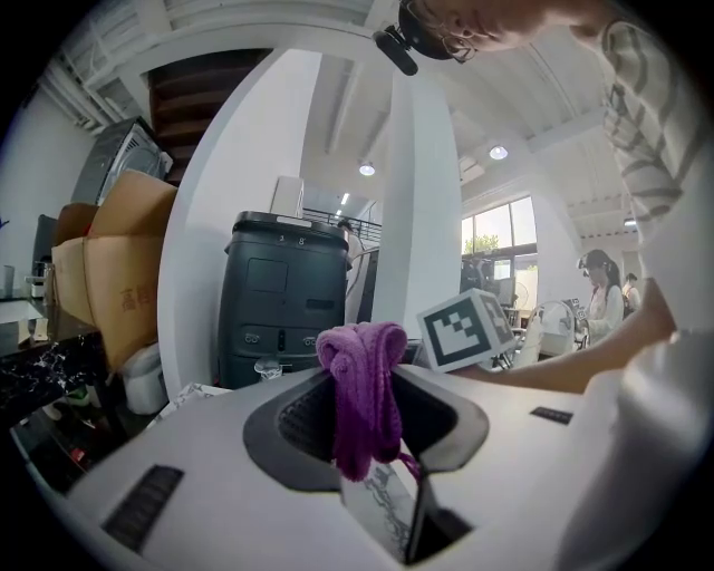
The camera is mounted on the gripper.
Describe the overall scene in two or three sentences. A wide fisheye view shows a gripper in the foreground with a purple fabric item at its jaws and a cube bearing black-and-white markers nearby. A person in a striped top leans in from the upper right, wearing a device on their head. Behind are a large dark case, open cardboard boxes, white pillars and other people near a window.
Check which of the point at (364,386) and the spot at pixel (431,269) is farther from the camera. the spot at pixel (431,269)
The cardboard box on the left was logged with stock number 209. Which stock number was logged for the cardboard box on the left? The cardboard box on the left was logged with stock number 209.
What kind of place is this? An indoor workspace with white walls
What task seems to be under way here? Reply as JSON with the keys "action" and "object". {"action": "gripping or handling", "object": "purple fabric item"}
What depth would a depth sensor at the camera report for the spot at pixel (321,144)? 398.9 cm
